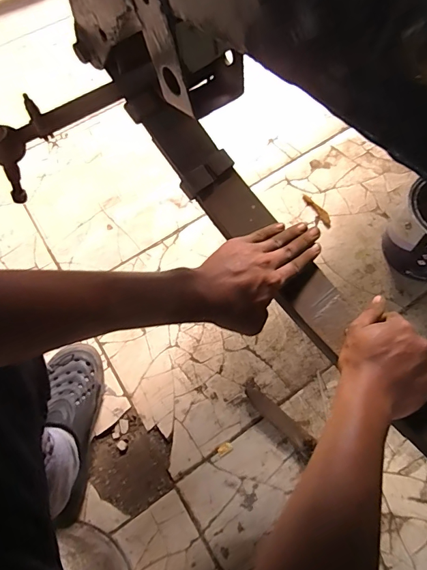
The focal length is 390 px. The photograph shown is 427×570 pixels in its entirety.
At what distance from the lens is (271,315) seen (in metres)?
0.74

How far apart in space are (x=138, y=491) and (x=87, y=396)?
172 millimetres

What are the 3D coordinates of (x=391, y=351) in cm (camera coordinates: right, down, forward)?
(18.9, 7.0, 41.0)

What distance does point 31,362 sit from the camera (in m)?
0.57

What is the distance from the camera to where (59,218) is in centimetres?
86.2

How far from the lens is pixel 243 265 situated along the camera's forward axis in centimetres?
43.2

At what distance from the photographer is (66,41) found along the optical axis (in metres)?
1.08

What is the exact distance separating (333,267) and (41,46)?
998 mm

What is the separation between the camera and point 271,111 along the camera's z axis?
864mm

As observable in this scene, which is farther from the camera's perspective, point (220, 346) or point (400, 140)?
point (220, 346)

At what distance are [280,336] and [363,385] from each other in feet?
1.08

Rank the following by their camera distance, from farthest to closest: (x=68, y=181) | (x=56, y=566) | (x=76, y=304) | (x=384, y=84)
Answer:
(x=68, y=181) > (x=56, y=566) > (x=76, y=304) > (x=384, y=84)

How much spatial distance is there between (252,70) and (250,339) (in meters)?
0.56

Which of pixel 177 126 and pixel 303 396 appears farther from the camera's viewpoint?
pixel 303 396

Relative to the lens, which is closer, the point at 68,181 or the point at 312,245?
the point at 312,245

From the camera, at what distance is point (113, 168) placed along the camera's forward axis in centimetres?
91.0

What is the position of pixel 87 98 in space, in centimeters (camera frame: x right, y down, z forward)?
(-14.5, -21.6, 45.6)

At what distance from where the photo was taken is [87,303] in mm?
363

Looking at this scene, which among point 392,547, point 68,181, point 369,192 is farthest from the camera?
point 68,181

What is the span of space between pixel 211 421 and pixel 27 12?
1208mm

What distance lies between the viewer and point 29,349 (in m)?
0.35

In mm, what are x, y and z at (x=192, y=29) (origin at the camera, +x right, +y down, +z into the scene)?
(-16, -196, 295)

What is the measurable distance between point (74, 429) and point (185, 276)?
1.196ft
